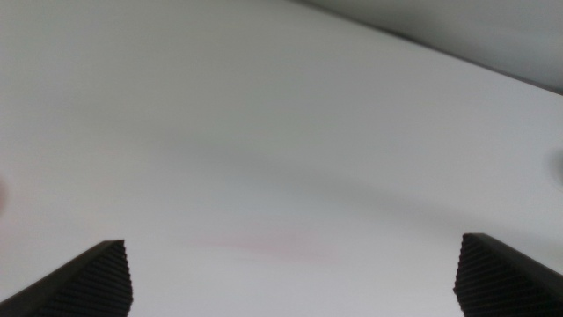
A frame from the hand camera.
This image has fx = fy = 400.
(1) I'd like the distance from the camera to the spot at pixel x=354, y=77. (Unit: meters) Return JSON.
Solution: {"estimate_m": 0.417}
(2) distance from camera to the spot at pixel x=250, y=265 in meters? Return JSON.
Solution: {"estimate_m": 0.313}
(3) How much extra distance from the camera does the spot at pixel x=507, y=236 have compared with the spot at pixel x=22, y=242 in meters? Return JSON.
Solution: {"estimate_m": 0.065}
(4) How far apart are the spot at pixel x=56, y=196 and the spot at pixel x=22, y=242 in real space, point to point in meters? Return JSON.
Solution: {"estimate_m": 0.040}
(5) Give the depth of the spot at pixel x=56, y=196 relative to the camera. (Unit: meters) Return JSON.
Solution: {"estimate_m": 0.313}
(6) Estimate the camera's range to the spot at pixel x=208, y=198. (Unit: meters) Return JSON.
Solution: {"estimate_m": 0.333}
